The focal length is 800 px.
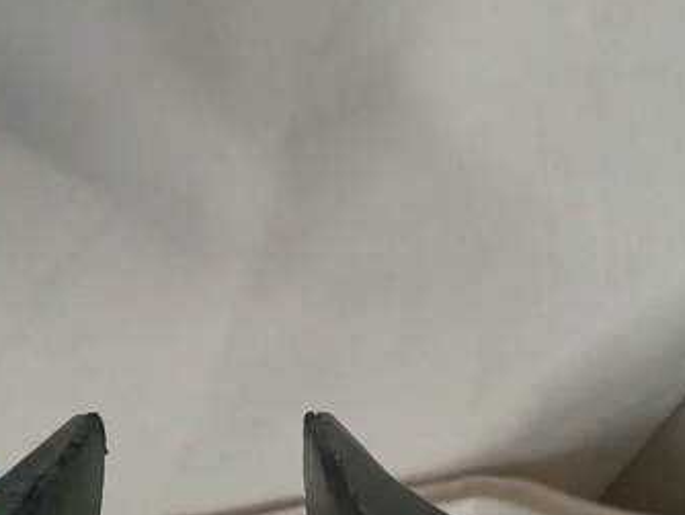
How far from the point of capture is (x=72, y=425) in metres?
0.13

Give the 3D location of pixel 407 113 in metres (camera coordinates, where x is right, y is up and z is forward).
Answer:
(0.014, 0.032, 0.184)

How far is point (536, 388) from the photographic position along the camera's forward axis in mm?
241

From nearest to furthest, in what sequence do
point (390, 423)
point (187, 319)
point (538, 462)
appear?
point (187, 319), point (390, 423), point (538, 462)

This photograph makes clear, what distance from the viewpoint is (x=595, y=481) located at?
27.0 cm

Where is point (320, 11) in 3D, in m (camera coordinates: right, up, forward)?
(-0.005, 0.051, 0.167)

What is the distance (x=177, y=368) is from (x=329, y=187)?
6.7cm

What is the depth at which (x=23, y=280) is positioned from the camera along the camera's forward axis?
19.1 cm

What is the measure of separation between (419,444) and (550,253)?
0.07 m

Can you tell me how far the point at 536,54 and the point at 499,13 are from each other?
0.044ft

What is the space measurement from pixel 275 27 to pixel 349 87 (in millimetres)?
21

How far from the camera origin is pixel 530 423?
249mm

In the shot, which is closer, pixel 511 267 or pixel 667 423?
pixel 511 267

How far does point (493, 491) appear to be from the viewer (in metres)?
0.26

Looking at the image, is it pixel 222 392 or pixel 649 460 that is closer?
pixel 222 392

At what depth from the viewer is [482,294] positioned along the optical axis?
21.7 centimetres

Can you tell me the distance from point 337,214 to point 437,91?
37mm

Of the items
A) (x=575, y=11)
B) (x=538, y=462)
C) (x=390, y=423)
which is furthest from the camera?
(x=538, y=462)

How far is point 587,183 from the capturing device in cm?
20.2

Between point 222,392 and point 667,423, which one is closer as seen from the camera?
point 222,392

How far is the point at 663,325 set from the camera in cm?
23.3

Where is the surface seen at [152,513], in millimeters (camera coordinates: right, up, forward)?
(-60, -82, 247)
